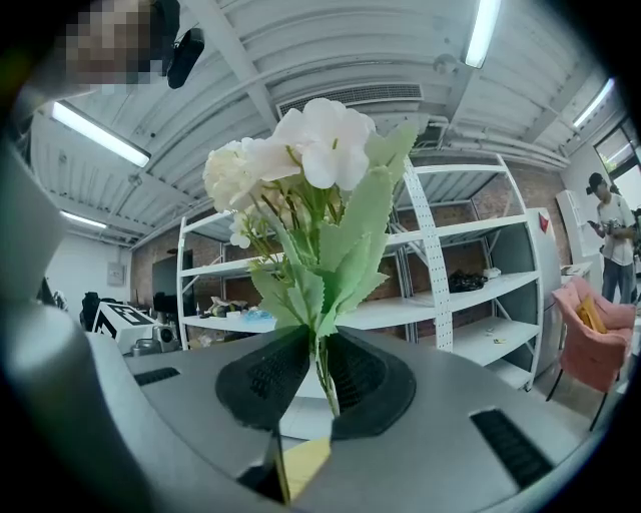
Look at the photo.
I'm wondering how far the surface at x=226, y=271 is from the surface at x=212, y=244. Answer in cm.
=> 122.0 cm.
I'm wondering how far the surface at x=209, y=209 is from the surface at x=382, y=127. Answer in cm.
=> 253.3 cm.
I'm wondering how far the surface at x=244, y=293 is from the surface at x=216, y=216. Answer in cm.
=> 92.8 cm.
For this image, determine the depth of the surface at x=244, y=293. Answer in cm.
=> 161.6 cm.
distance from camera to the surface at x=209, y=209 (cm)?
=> 201.5 cm.
